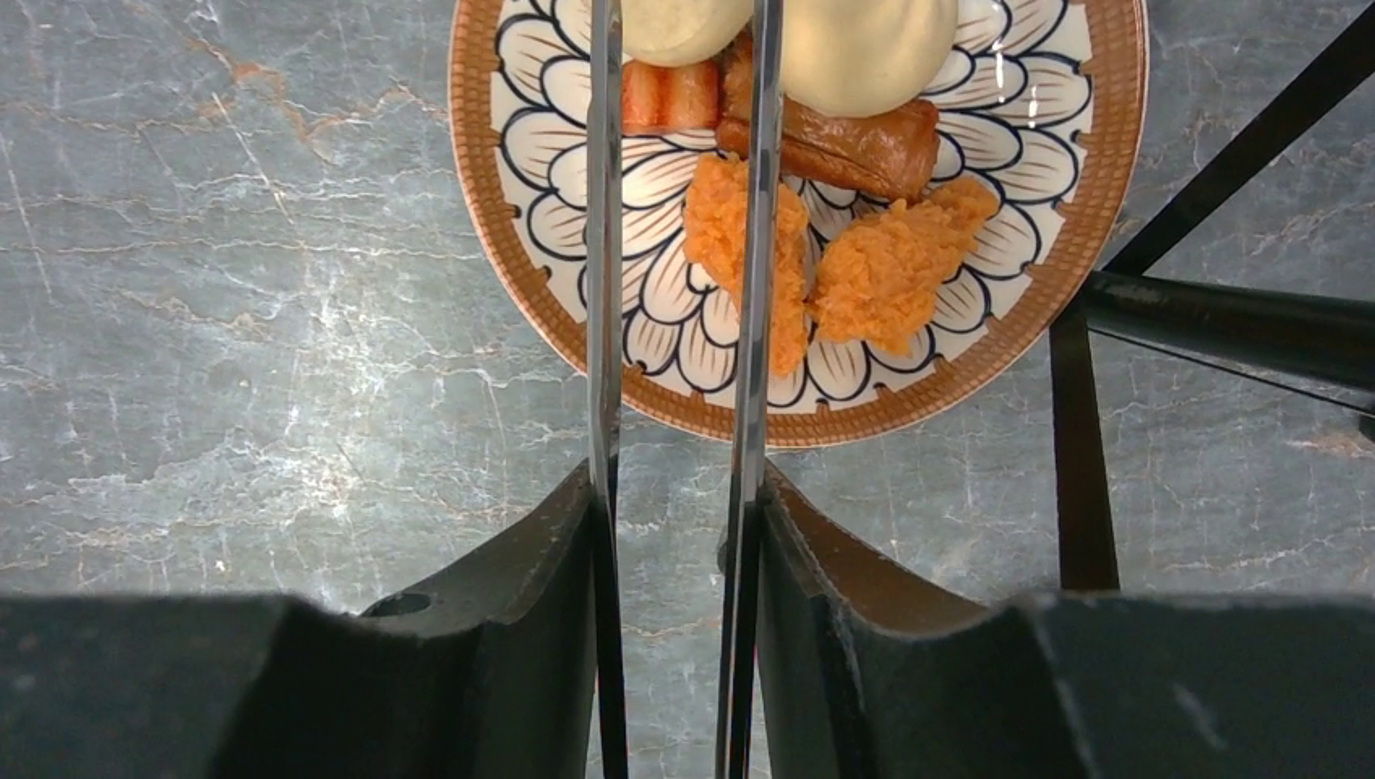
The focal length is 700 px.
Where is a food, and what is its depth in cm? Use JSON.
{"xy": [890, 268], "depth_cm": 21.2}
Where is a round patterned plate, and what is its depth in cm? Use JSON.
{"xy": [488, 244], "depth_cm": 20.8}
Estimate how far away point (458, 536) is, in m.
0.270
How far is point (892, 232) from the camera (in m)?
0.212
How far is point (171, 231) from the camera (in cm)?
23.8
